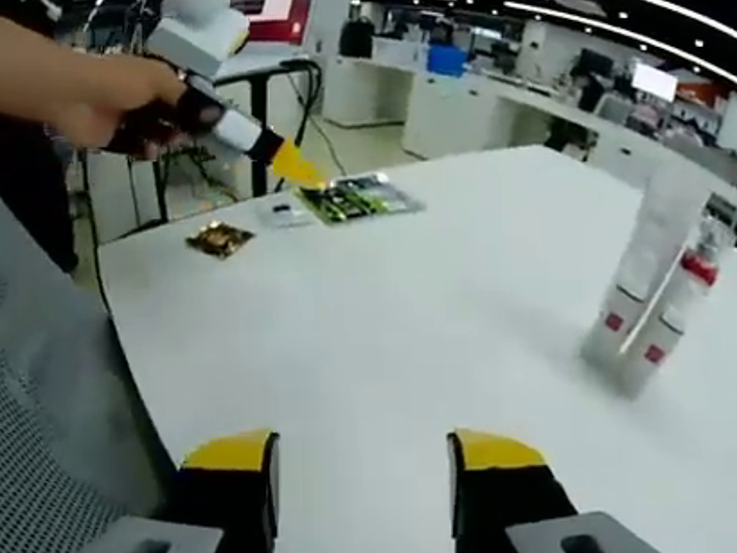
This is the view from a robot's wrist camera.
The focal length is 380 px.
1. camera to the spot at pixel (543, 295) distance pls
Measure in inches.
Roughly 15.3 in from the viewpoint.
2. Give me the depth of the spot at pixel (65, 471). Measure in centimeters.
I'd say 16.1 cm.
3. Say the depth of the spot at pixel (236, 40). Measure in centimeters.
That's 24.1 cm.
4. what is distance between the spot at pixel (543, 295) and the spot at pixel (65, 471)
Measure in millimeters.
It's about 460 mm.
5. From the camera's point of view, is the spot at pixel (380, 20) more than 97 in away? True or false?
true
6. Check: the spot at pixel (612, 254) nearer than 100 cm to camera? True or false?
true
